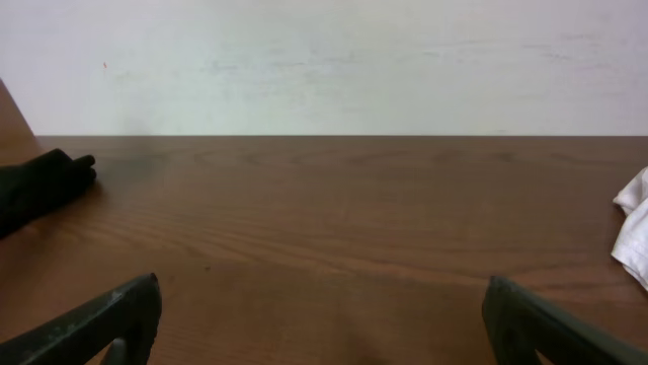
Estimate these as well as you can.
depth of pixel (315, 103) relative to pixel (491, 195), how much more about 20.5cm
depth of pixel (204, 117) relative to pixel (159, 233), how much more about 27.6cm
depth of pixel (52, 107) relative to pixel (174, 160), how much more about 19.3cm
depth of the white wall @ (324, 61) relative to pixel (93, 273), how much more about 19.8cm
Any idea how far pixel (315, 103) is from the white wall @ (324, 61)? about 8.0cm
